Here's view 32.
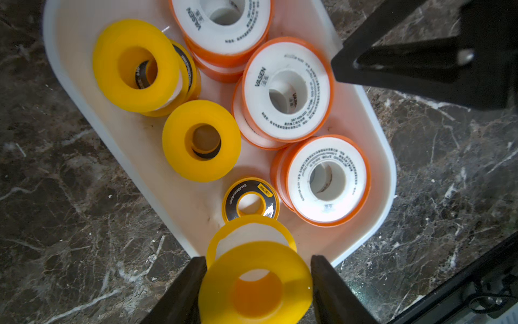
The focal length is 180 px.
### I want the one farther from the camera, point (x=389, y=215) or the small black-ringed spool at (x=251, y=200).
Point (x=389, y=215) is the farther one.

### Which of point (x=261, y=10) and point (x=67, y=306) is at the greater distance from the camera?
That would be point (x=67, y=306).

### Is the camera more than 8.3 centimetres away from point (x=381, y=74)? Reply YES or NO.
YES

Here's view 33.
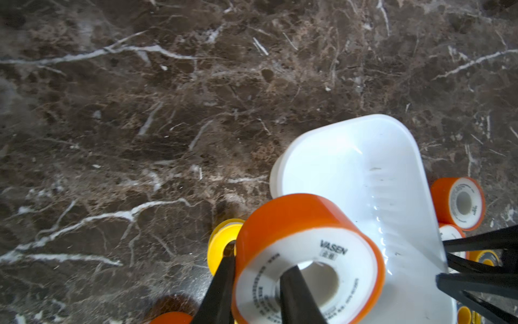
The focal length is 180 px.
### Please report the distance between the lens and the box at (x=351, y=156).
Around 23.0 centimetres.

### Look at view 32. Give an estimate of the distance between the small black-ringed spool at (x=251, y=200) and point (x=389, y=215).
My estimate is 17.6 centimetres.

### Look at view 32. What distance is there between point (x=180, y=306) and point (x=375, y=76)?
~14.3 centimetres

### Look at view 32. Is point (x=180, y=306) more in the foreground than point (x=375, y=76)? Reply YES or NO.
YES

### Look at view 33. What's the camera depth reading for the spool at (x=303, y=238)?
The camera is 7.5 centimetres from the spool at (x=303, y=238).

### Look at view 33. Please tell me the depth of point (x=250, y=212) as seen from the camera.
Approximately 21.8 centimetres.

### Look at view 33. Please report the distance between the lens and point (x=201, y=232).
Estimated at 20.5 centimetres.

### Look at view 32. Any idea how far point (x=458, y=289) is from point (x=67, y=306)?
roughly 47.0 centimetres

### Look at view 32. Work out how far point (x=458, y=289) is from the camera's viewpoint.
25.0 centimetres from the camera.

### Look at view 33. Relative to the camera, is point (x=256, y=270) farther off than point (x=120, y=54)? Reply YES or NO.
NO

